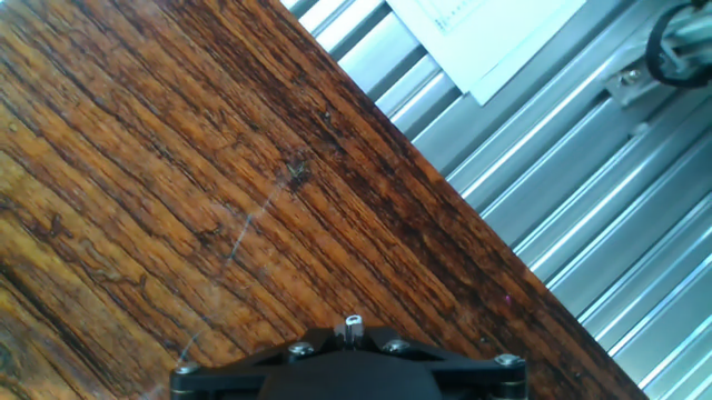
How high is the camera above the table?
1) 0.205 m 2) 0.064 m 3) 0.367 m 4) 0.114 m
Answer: 3
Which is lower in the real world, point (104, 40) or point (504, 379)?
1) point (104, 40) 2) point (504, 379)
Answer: 1
